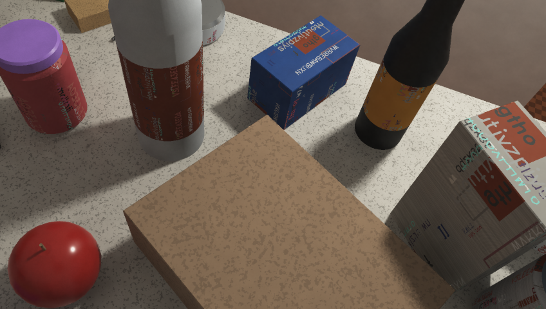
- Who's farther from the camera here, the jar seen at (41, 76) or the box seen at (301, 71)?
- The box.
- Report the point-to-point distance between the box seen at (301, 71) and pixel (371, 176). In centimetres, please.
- About 14.8 cm.
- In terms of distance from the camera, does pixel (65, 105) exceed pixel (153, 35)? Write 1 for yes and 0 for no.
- 1
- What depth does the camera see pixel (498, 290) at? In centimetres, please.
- About 42.1 cm.
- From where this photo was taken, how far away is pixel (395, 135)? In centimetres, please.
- About 53.5 cm.
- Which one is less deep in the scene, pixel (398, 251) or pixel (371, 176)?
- Pixel (398, 251).
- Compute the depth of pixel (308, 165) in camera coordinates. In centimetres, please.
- About 44.8 cm.
